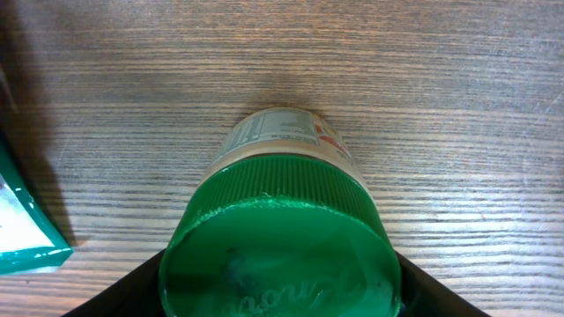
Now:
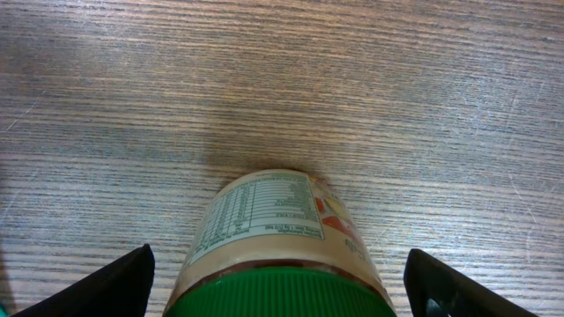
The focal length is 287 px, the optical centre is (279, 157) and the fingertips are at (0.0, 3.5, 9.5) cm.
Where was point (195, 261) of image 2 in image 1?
[215, 163]
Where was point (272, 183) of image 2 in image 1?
[279, 114]
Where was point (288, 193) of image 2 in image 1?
[292, 119]
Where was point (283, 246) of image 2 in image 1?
[284, 145]
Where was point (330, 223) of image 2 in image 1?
[325, 139]
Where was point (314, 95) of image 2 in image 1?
[313, 31]
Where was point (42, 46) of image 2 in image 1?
[80, 4]
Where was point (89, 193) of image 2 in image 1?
[126, 134]
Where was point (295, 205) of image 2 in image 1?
[297, 126]
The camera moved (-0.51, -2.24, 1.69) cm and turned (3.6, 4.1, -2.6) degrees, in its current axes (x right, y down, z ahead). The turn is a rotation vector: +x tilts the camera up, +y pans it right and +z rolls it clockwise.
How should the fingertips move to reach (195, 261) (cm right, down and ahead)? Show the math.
Same point in image 1: (215, 163)
Lens distortion: small
With the camera's turn undone = (215, 163) rotated by (-3.6, -4.1, 2.6) degrees = (192, 178)
Disparity in y = 178 - 261 = -83 px
Pixels from centre = 178 - 157 = 21 px
Depth = (focal length · move down - pixels from centre · move ahead) / disparity = (287 · (-2.24) - 21 · 1.69) / (-83) = (-642.88 - 35.49) / (-83) = -678.37 / (-83) = 8.2 cm
Right of the camera = (x - centre x) · depth / focal length = (195 - 279) · 8.2 / 287 = -2.4 cm
Down from the camera = (y - centre y) · depth / focal length = (261 - 157) · 8.2 / 287 = 3.0 cm
From the fingertips = (right, down, depth) - fingertips = (-2.4, 3.0, 8.2) - (0.0, 3.5, 9.5) = (-2.4, -0.5, -1.3) cm
Would the fingertips close on that exact spot? maybe
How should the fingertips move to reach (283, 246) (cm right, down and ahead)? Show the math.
Same point in image 1: (284, 145)
Lens distortion: small
With the camera's turn undone = (284, 145) rotated by (-3.6, -4.1, 2.6) degrees = (264, 163)
Disparity in y = 163 - 246 = -83 px
Pixels from centre = 163 - 157 = 6 px
Depth = (focal length · move down - pixels from centre · move ahead) / disparity = (287 · (-2.24) - 6 · 1.69) / (-83) = (-642.88 - 10.14) / (-83) = -653.02 / (-83) = 7.9 cm
Right of the camera = (x - centre x) · depth / focal length = (283 - 279) · 7.9 / 287 = 0.1 cm
Down from the camera = (y - centre y) · depth / focal length = (246 - 157) · 7.9 / 287 = 2.4 cm
From the fingertips = (right, down, depth) - fingertips = (0.1, 2.4, 7.9) - (0.0, 3.5, 9.5) = (0.1, -1.1, -1.6) cm
Would the fingertips close on that exact spot? maybe
